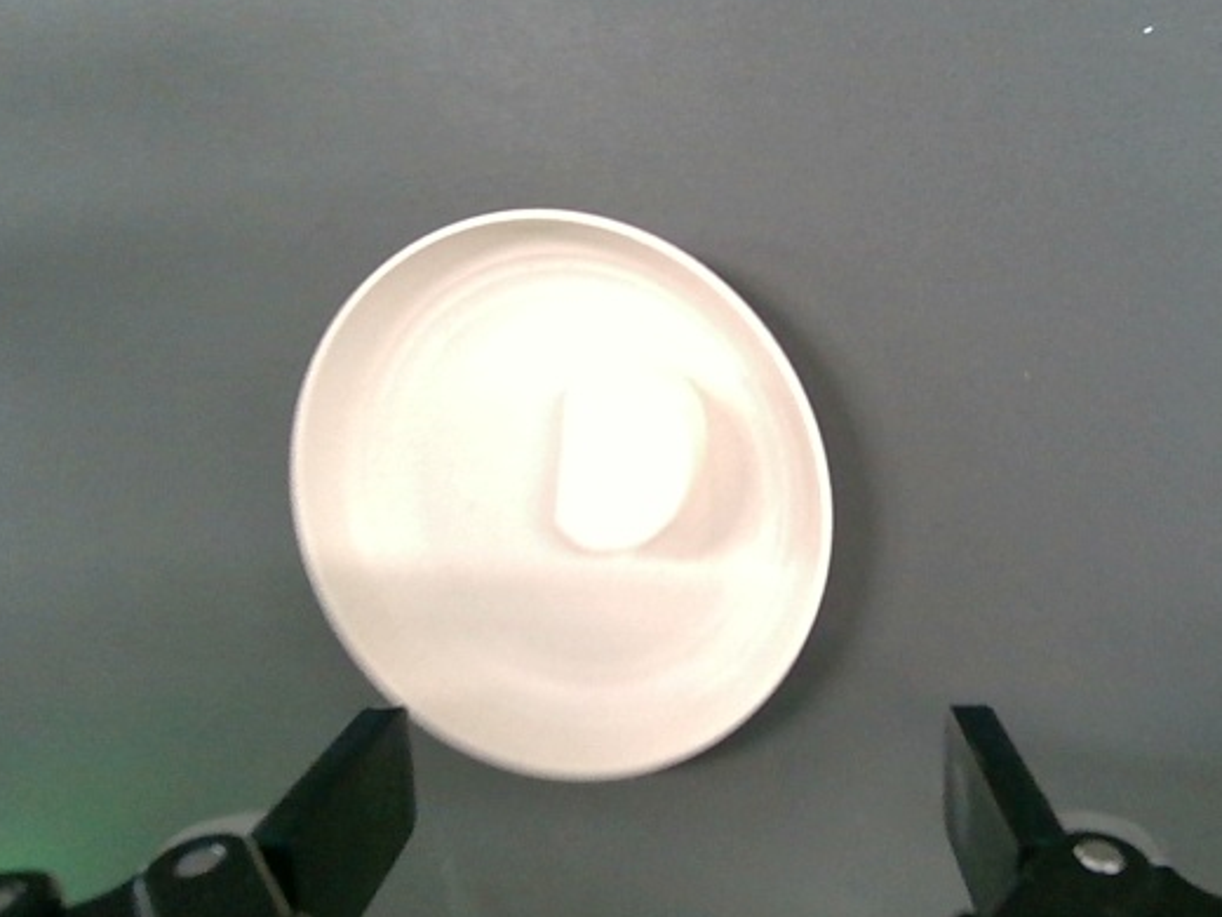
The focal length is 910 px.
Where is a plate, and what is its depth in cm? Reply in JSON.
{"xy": [565, 513], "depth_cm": 28.8}
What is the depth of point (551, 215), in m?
0.29
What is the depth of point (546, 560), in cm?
33.0
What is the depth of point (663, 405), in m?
0.29
